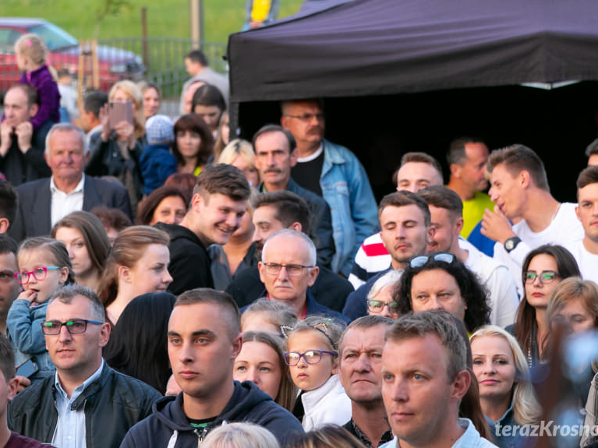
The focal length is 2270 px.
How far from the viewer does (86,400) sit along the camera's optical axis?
10037mm

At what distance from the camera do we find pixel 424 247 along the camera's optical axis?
42.3 ft

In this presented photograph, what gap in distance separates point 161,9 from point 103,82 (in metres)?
35.4

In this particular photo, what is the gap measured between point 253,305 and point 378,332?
2.32 meters

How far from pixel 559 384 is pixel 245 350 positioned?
218 centimetres

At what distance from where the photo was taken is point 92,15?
69173mm

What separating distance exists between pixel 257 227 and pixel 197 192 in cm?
45

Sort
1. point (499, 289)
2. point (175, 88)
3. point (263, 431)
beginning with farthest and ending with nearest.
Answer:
point (175, 88) → point (499, 289) → point (263, 431)

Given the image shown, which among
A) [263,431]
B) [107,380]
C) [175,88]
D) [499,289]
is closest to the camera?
[263,431]

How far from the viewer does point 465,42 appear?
15.9 m

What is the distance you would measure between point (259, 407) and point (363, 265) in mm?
5471

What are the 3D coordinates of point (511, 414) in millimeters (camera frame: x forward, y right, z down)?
(10573, 988, 886)

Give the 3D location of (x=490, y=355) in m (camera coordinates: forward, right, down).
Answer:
(10.67, 0.90, 0.62)

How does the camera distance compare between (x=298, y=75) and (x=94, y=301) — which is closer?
(x=94, y=301)

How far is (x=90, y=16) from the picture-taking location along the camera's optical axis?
69.0 metres

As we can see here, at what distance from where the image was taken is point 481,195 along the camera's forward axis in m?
17.4

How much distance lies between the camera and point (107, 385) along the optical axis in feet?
33.2

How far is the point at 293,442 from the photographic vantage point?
23.9ft

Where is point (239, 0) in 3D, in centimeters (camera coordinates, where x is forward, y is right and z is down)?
(7231, -189, -713)

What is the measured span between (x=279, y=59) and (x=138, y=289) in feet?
16.2

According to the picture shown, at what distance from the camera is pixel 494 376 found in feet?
34.8

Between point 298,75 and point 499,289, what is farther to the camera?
point 298,75

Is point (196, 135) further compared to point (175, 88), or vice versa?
point (175, 88)
